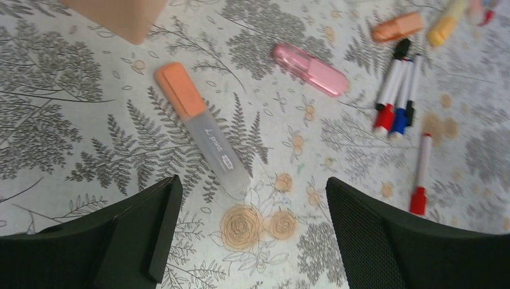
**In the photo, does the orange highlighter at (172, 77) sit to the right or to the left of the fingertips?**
left

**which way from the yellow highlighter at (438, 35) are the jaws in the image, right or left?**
left

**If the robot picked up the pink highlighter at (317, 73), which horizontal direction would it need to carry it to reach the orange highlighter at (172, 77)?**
left

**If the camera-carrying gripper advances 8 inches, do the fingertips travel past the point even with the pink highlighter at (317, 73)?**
yes

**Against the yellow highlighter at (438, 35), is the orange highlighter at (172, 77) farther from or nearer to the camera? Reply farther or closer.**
closer

